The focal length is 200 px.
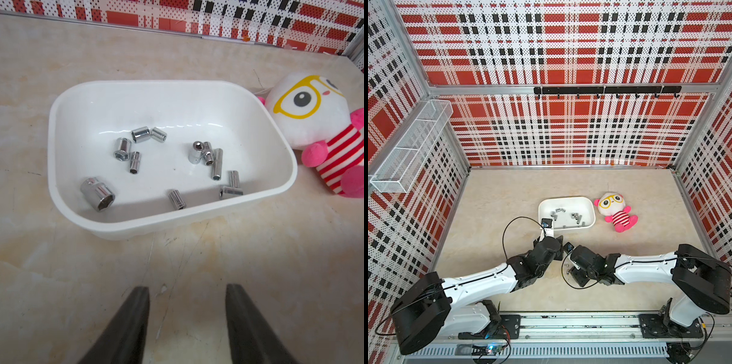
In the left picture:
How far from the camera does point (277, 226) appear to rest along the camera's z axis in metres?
0.259

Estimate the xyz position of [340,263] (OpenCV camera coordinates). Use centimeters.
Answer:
(19.7, 9.5, 25.1)

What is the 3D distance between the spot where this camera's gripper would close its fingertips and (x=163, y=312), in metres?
0.116

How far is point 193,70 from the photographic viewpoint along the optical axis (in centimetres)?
39.7

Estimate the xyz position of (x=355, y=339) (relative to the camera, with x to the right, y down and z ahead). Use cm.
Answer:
(18.1, 15.4, 21.0)

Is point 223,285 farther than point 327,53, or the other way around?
point 327,53

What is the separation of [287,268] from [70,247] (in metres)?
0.235

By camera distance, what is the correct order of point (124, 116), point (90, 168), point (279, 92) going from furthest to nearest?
1. point (279, 92)
2. point (124, 116)
3. point (90, 168)

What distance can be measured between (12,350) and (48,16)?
54.3 centimetres

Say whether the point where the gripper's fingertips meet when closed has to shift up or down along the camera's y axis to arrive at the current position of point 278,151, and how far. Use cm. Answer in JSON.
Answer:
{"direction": "up", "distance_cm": 8.4}

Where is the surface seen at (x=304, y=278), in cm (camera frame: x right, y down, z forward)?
(14.1, 10.4, 23.3)

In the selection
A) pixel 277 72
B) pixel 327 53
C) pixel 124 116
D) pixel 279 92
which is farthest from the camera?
pixel 327 53

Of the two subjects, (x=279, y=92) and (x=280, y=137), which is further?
(x=279, y=92)

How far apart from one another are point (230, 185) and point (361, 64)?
689mm

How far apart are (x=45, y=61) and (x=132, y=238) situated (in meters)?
0.310

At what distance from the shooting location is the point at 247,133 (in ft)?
0.966

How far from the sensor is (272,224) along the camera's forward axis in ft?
0.853

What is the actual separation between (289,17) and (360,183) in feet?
1.663

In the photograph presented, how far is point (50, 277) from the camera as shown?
18.8cm

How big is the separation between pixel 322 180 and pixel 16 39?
544 mm

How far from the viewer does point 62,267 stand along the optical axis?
0.194 metres

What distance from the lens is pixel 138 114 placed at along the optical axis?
271 millimetres

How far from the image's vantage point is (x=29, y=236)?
0.201 m

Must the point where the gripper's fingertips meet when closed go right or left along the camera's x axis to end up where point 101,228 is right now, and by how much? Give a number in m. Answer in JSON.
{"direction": "left", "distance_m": 0.060}

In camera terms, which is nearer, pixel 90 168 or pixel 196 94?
pixel 90 168

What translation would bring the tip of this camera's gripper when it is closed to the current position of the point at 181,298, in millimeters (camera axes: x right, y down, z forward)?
(-2, 56, 103)

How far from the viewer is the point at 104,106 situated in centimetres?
24.8
